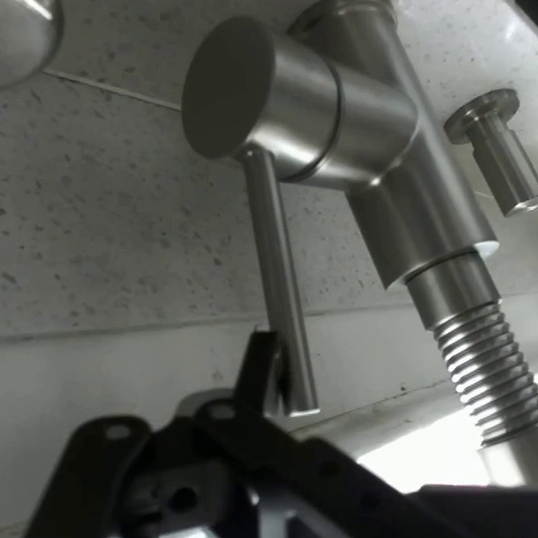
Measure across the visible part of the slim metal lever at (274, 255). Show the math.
True size ≈ 8.0 cm
Endpoints: (256, 150), (302, 415)
Size in pixels = √((302 − 256)² + (415 − 150)²) = 269 px
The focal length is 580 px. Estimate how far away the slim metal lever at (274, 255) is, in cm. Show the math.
Distance from the camera = focal length × true size ÷ size in pixels = 580 × 8.0 ÷ 269 = 17.2 cm
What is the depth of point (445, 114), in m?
0.367
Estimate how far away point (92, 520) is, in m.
0.084
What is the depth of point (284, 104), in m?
0.172
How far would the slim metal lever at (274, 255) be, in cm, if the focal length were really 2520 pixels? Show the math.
Distance from the camera = focal length × true size ÷ size in pixels = 2520 × 8.0 ÷ 269 = 74.9 cm
